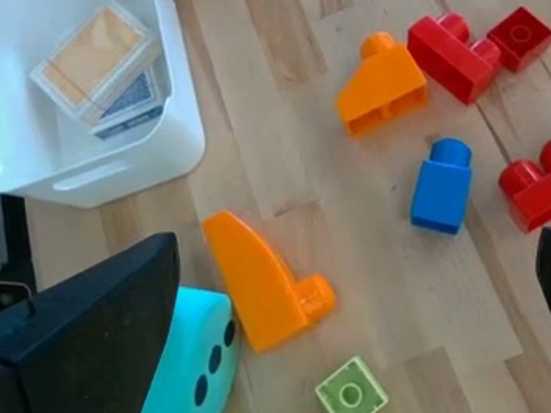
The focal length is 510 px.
Operator: Which edge of the image, right or left, should be trimmed inward to remove the red two-stud block at (547, 191) while keeping the green block at (351, 393)?
Robot: right
Operator: Which direction should the red studded plastic block at (522, 35) be nudged, right or left, to bring it sideways toward the green block at (351, 393) in the picture?
Robot: left
Operator: If you slide a card upward over the picture from the bottom, which of the red two-stud block at (547, 191) or the green block at (351, 393) disappears sooner?
Robot: the green block
